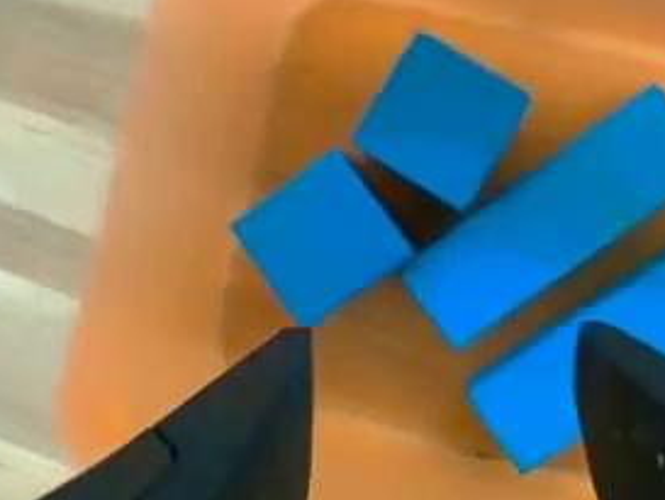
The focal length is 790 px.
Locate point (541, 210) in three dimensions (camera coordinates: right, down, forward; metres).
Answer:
(0.051, -0.009, 0.189)

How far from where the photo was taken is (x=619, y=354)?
0.303ft

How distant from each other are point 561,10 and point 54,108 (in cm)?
14.0

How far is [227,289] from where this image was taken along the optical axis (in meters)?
0.22

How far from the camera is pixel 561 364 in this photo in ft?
0.63

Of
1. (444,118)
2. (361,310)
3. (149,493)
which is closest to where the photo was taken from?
(149,493)

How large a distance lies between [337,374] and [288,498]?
0.407 feet

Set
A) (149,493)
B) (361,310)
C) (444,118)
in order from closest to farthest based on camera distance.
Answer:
(149,493) < (444,118) < (361,310)

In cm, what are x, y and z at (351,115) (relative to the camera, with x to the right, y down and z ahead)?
(0.6, -3.6, 21.1)

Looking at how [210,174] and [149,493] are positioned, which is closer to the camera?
[149,493]

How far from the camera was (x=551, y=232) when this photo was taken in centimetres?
18.6

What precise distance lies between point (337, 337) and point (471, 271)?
45 millimetres

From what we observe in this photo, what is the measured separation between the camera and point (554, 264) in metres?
0.19

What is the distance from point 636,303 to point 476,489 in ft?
0.22

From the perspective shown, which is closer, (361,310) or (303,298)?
(303,298)

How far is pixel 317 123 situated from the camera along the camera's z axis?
0.697 ft

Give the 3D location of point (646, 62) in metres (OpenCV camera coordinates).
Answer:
(0.082, -0.049, 0.199)

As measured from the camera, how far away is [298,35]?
0.21 meters

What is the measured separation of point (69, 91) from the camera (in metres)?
0.22

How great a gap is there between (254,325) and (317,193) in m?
0.05

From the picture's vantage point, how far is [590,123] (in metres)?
0.20

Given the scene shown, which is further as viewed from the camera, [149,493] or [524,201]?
[524,201]

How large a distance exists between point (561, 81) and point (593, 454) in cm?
12.9
